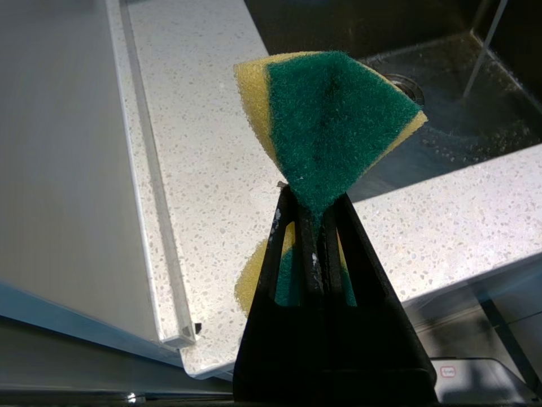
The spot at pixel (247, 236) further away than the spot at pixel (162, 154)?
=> no
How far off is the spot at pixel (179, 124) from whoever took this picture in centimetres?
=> 41.3
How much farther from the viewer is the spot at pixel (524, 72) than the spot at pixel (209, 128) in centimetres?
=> 28.6
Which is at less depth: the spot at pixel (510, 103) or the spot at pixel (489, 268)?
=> spot at pixel (489, 268)
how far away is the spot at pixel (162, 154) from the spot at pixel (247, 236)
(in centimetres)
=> 13.4
